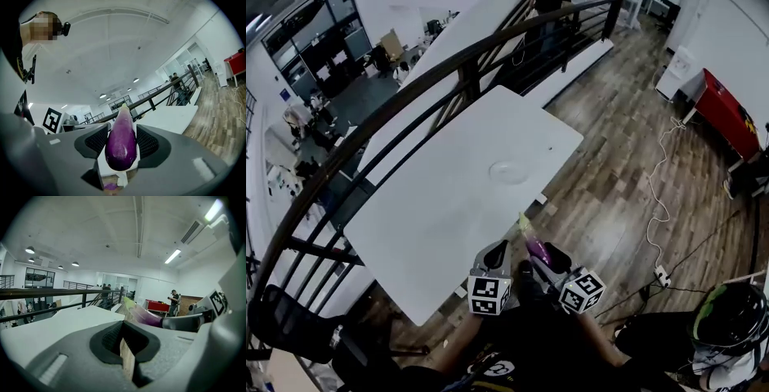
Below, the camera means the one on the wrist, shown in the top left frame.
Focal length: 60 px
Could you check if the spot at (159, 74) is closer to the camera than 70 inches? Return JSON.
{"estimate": false}
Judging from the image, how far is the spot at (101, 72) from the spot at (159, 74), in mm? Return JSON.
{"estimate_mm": 4234}
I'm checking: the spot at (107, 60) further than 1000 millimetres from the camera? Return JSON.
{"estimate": true}
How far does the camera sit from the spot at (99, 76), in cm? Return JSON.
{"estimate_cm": 351.6}
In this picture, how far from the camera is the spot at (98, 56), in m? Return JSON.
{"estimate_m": 2.205}
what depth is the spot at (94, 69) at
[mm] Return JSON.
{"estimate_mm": 2764}
